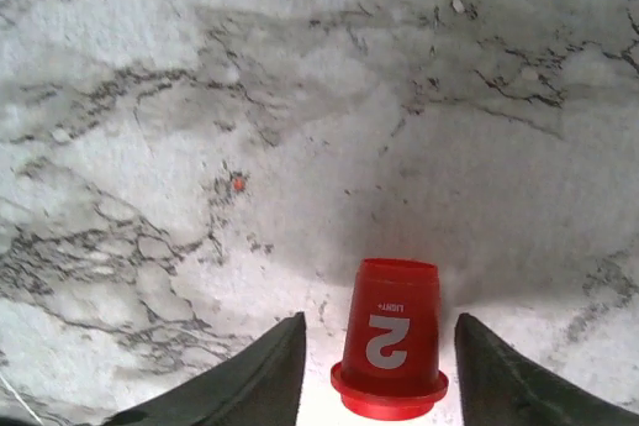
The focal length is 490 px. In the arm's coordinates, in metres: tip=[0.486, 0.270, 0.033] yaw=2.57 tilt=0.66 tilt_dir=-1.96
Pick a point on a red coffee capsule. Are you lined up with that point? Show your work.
Red coffee capsule: pixel (386, 378)
Where the gripper would land, going straight down: (369, 329)
Error right in the picture ≈ 0.008 m
Error up in the picture ≈ -0.008 m
Picture right, in the arm's axes = (cos(yaw), sin(yaw)) = (cos(2.57), sin(2.57)) = (-0.841, 0.541)
Picture up, in the arm's axes = (-sin(yaw), cos(yaw)) = (-0.541, -0.841)
Move = error right · picture right + error up · picture up = 0.008 · (-0.841, 0.541) + (-0.008) · (-0.541, -0.841) = (-0.002, 0.011) m
Goal = tip + move = (0.486, 0.270) + (-0.002, 0.011) = (0.484, 0.281) m
Distance to move = √((-0.002)² + 0.011²) = 0.011 m
Lined up (within 0.02 m)? 0.011 < 0.02, so yes
